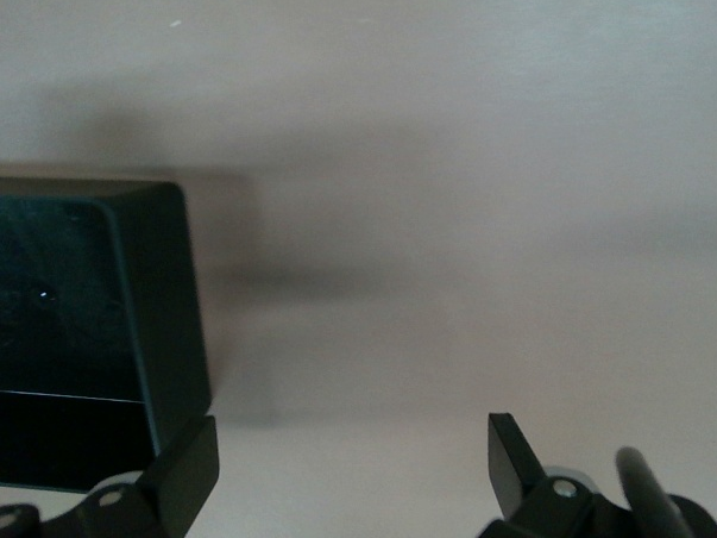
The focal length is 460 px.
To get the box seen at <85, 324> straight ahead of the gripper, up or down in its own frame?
down

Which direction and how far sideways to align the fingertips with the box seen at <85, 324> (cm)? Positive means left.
25.1

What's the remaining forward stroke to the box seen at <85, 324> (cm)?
24.0

